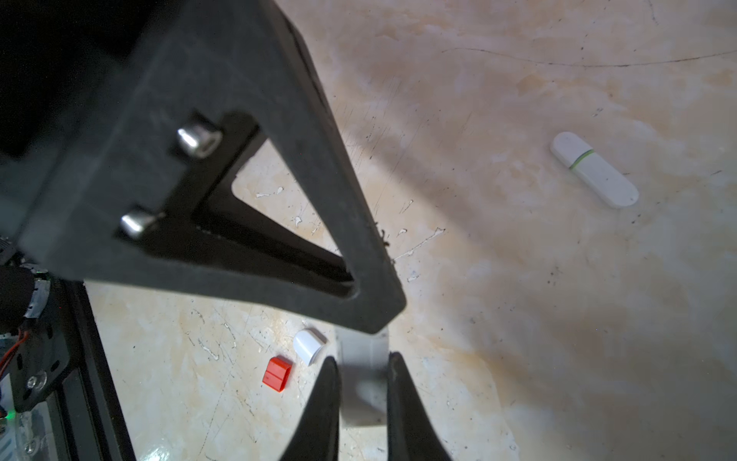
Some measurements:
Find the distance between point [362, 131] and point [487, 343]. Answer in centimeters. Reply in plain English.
About 18.4 cm, straight-line.
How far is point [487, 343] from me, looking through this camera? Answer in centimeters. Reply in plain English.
16.9 cm or so.
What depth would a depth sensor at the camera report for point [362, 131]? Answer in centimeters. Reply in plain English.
23.6 cm or so.
